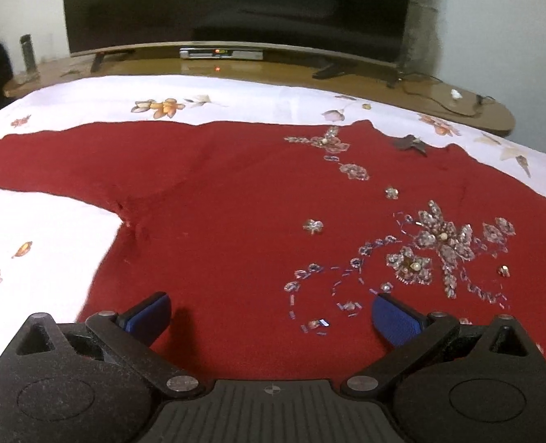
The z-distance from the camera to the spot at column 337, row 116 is 0.368 m.
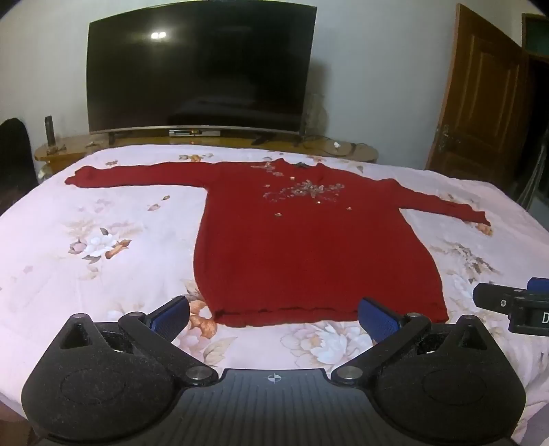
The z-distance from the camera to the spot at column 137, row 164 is 0.608 m.
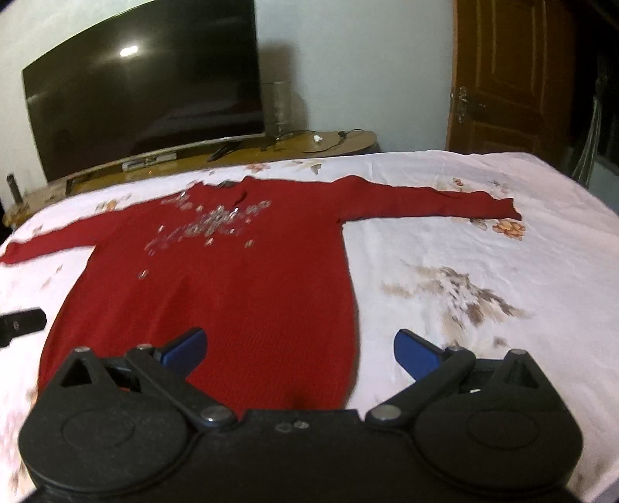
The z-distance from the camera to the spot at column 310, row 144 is 1.117 m.
